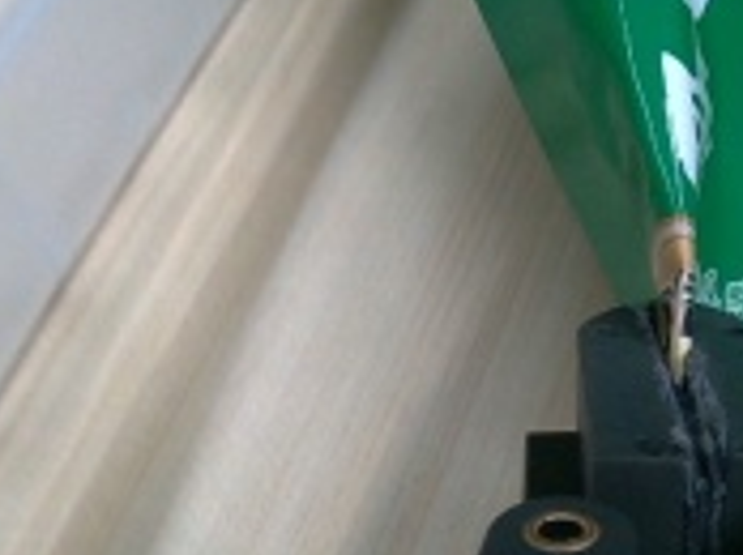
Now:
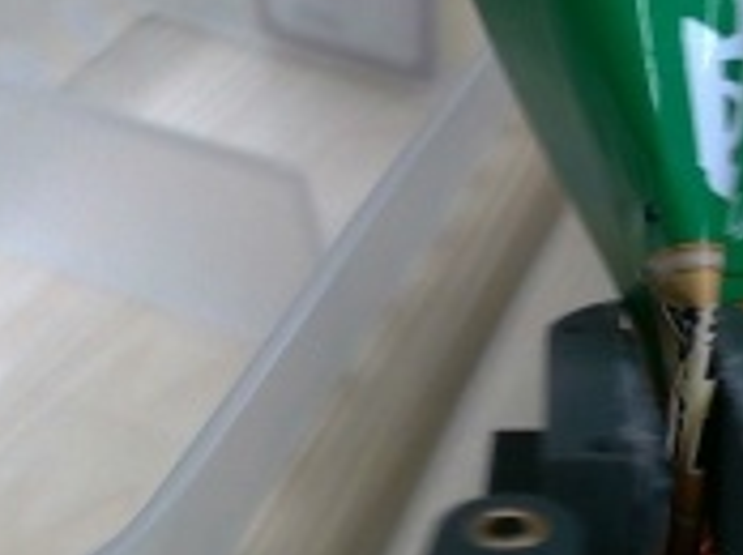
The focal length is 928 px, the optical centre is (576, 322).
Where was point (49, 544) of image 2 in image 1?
out of view
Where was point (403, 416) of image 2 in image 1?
[155, 351]
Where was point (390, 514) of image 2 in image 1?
[137, 509]
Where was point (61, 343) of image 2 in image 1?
out of view
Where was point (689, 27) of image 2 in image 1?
moved
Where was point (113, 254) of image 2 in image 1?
out of view
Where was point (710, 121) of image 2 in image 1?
moved
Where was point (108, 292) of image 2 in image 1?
out of view
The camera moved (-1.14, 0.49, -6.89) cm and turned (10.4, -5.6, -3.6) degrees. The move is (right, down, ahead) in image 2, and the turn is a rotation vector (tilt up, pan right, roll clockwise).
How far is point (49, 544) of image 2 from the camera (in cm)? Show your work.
Match in image 1: out of view, so can't triangulate
Depth ≈ 18.2 cm
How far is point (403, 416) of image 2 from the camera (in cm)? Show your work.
Match in image 1: (155, 351)
Lens distortion: small
Corrected for the turn = (155, 351) rotated by (-10.4, 5.6, 3.6) degrees = (247, 494)
Parallax in x = 247 - 403 = -156 px
Pixels from centre = 247 - 576 = -329 px
Depth = (focal length * move right - pixels from centre * move ahead) / parallax = (928 * (-1.14) - (-329) * (-6.89)) / (-156) = (-1057.92 - 2266.81) / (-156) = -3324.73 / (-156) = 21.3 cm
